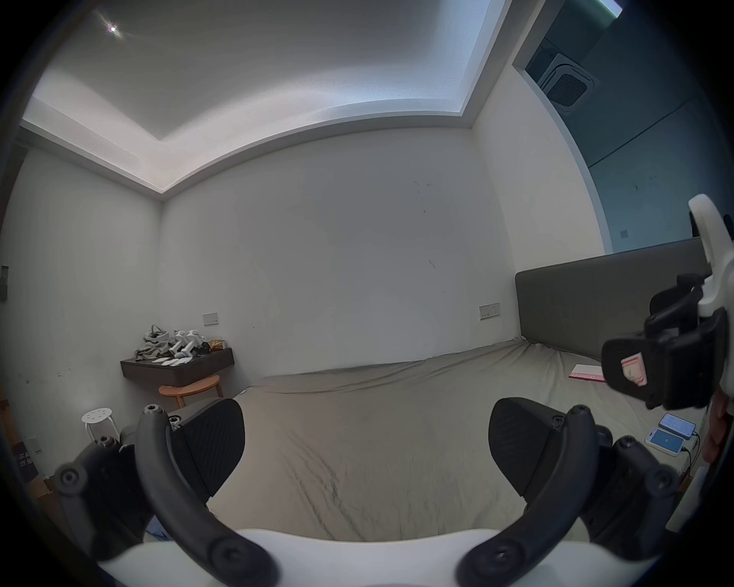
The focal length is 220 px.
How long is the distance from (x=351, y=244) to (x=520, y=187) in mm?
1274

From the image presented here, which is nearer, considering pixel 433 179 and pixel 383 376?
pixel 383 376

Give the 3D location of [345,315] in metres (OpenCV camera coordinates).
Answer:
(-0.147, 0.146, 1.464)

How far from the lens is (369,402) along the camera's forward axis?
3.043ft

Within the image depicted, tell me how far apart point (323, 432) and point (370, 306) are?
0.890m

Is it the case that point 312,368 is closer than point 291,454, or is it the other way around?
point 291,454

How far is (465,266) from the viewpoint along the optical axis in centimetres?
143.9

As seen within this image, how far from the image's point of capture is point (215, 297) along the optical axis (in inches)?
59.21

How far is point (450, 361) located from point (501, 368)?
34.5 cm

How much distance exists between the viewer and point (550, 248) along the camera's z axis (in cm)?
99.7

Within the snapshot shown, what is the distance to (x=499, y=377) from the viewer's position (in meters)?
0.883

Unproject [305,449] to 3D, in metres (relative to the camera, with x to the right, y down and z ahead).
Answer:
(-0.211, 0.534, 0.604)

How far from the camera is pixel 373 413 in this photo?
2.689 ft

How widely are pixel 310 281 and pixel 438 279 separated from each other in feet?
2.922

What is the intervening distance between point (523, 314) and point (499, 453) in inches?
65.25

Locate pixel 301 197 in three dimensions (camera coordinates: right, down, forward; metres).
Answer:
(-0.499, -0.733, 1.489)

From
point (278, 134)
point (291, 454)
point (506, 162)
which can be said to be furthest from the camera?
point (278, 134)

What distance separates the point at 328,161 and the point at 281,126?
59.1 centimetres

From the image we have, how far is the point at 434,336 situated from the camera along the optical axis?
143.7 cm

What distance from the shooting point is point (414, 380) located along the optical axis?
1.104 metres

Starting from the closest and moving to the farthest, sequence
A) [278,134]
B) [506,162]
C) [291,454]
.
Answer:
[291,454]
[506,162]
[278,134]

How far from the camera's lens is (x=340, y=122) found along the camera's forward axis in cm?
134.4
